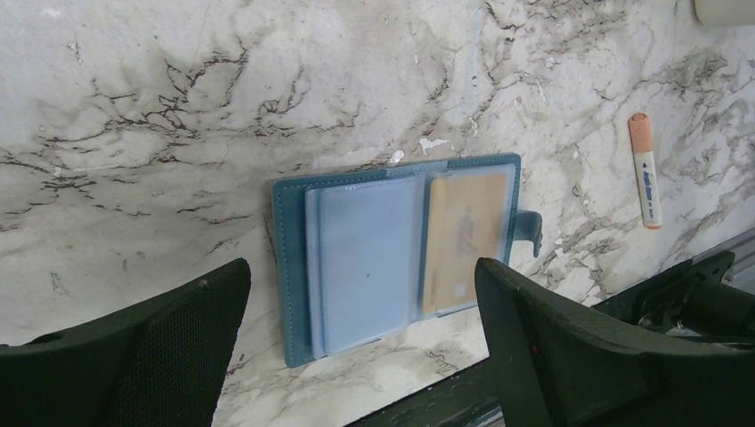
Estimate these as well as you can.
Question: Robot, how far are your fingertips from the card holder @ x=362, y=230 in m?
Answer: About 0.046 metres

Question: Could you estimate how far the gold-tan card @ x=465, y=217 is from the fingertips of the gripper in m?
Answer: About 0.100 metres

